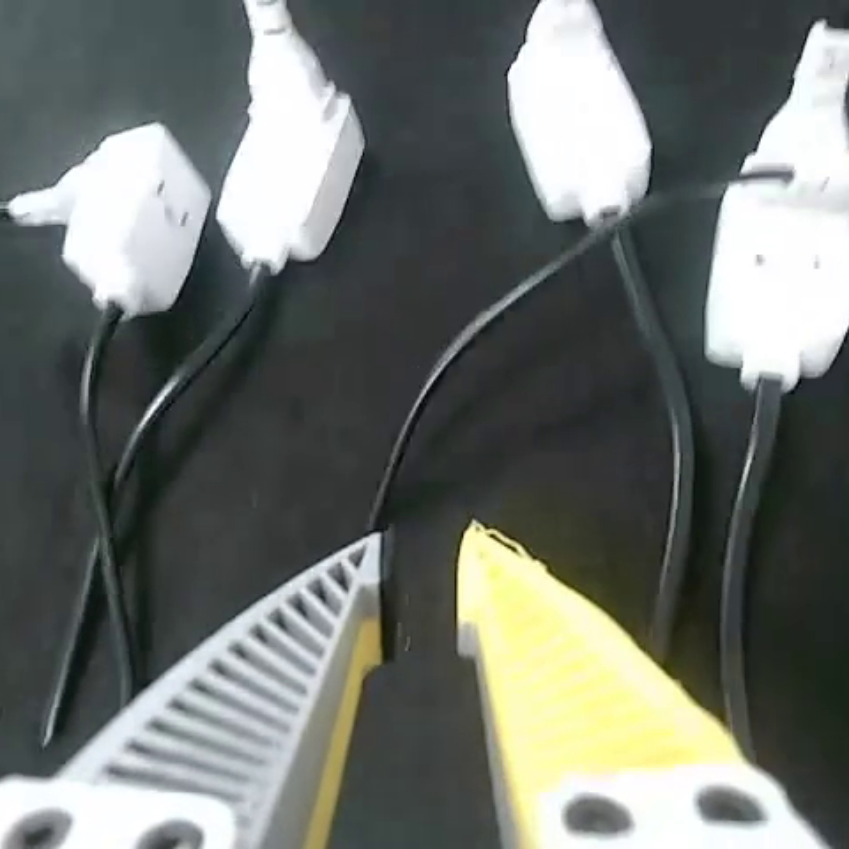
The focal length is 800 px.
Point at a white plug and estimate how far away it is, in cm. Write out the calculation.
Location: (131, 204)
Endpoints: (83, 163), (176, 296)
Apparent size = √((176 - 83)² + (296 - 163)²) = 162 px
Real size ≈ 4.1 cm
Depth = focal length · real size / apparent size = 800 · 4.1 / 162 = 20.2 cm
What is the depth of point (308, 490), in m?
0.193
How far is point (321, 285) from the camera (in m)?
0.222
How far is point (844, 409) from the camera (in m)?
0.185
